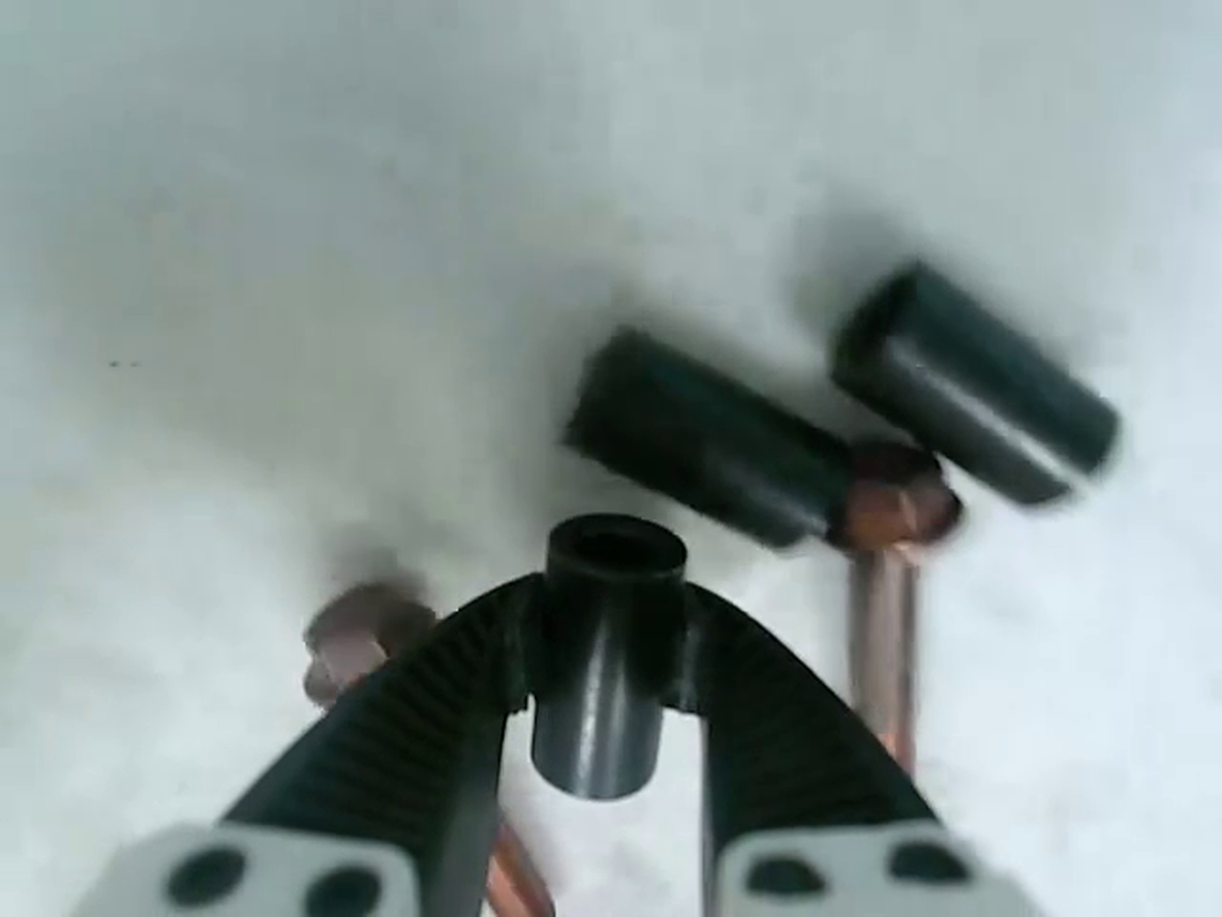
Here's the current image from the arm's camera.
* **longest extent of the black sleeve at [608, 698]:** 4.0 cm
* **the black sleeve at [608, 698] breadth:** 2.4 cm
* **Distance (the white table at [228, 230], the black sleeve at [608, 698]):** 8.3 cm
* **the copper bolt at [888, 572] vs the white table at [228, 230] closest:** the white table
